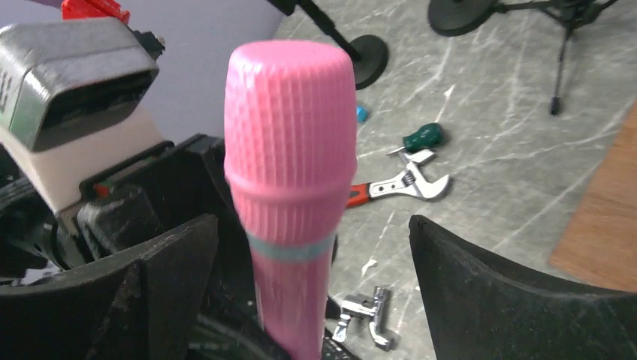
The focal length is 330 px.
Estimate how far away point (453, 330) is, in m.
0.096
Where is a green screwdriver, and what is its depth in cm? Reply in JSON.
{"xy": [425, 139], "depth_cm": 47.5}
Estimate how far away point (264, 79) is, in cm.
8.0
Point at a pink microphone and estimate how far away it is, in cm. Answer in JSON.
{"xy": [291, 90], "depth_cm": 8.1}
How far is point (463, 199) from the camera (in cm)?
44.7
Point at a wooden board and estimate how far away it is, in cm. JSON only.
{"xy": [596, 249], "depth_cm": 34.2}
